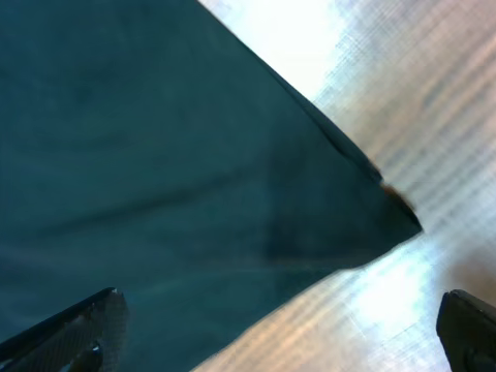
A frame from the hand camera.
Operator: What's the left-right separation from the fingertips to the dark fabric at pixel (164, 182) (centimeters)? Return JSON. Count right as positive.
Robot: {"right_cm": -8.3}
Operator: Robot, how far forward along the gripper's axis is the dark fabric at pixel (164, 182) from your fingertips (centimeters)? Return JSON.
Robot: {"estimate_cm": 14.1}
